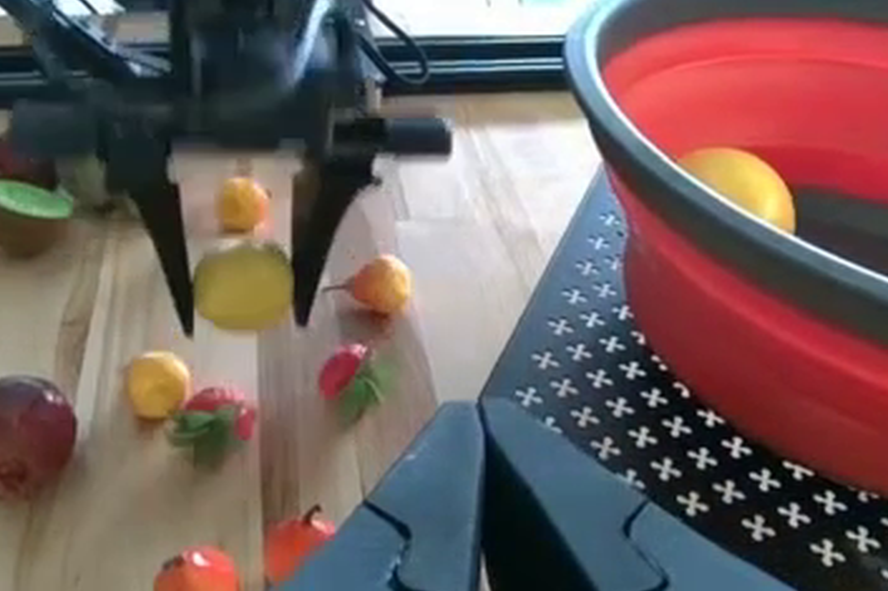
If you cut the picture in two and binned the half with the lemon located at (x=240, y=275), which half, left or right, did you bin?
Left
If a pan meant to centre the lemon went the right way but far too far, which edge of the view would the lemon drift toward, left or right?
Right
